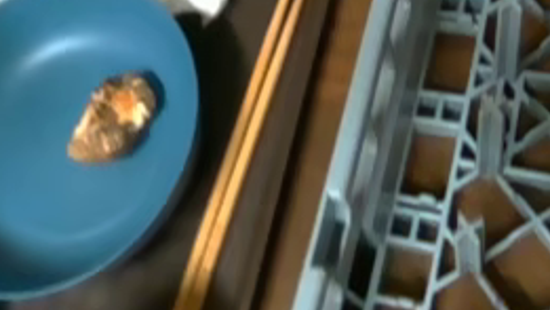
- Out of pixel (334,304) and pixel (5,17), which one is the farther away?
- pixel (5,17)
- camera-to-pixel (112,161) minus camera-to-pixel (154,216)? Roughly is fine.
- 7 centimeters
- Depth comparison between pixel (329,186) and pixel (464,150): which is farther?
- pixel (464,150)
